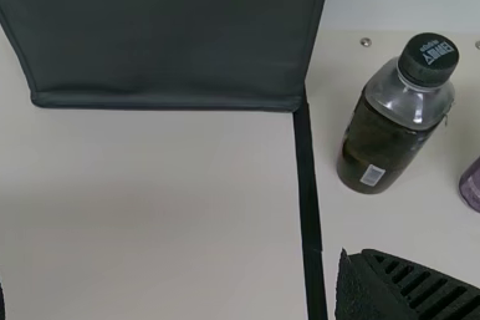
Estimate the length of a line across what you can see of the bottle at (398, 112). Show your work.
Real size ≈ 6.7 cm
Edges: (365, 87), (429, 136)
Size in pixels = sqrt((429 - 365)^2 + (136 - 87)^2) = 81 px
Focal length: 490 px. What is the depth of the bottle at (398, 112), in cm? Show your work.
Depth = focal length * real size / size in pixels = 490 * 6.7 / 81 = 40.5 cm
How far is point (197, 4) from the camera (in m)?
0.43
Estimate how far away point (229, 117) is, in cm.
53.8
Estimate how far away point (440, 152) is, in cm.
52.6
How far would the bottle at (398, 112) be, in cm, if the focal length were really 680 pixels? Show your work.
Depth = focal length * real size / size in pixels = 680 * 6.7 / 81 = 56.2 cm
